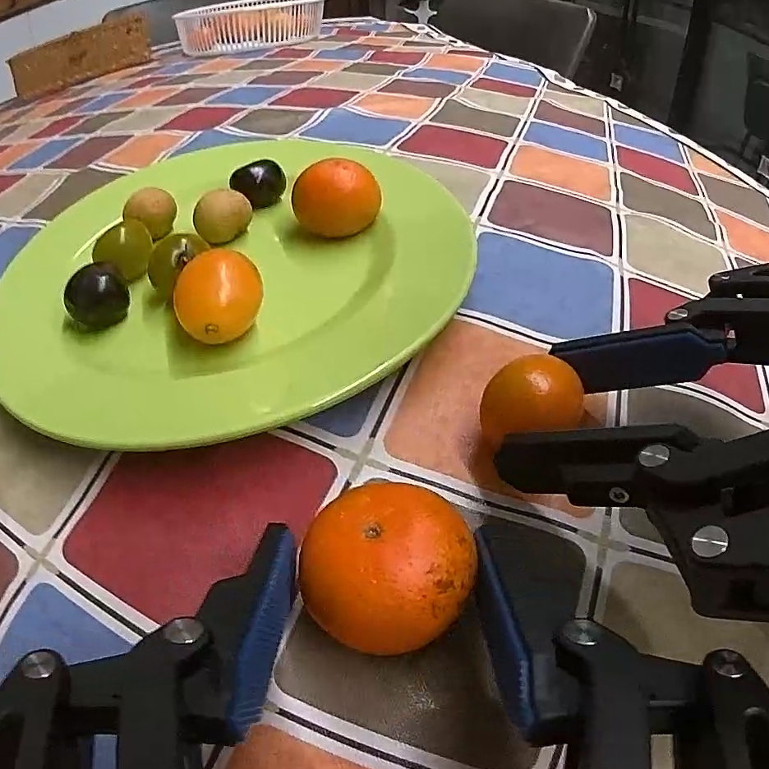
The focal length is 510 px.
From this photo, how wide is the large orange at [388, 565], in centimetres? 3.8
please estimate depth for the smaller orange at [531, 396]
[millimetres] 137
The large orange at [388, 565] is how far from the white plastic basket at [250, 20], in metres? 0.843
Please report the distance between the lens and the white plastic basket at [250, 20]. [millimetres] 603
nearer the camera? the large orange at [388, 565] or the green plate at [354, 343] large orange
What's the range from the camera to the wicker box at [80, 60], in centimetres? 57.9
